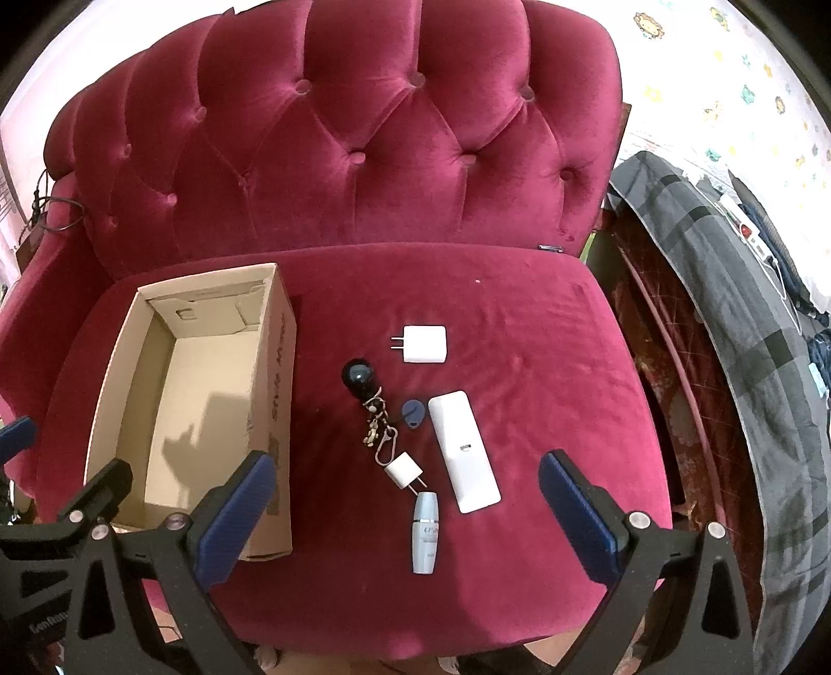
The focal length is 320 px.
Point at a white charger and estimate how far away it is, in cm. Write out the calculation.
Position in the image: (422, 343)
Edge pixels: (402, 344), (446, 344)
Size in the image = 446 - 402 = 44 px
Actual size ≈ 5.2 cm
Distance = focal length × actual size / size in the image = 320 × 5.2 / 44 = 37.8 cm
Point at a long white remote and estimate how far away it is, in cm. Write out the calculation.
Position in the image: (463, 448)
Edge pixels: (443, 457), (483, 444)
Size in the image = √((483 - 443)² + (457 - 444)²) = 42 px
Actual size ≈ 4.6 cm
Distance = focal length × actual size / size in the image = 320 × 4.6 / 42 = 35.0 cm
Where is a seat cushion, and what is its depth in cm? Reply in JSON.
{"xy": [538, 352], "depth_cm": 40.8}
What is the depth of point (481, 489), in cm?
31.6
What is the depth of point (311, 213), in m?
0.474
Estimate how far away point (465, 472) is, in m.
0.323
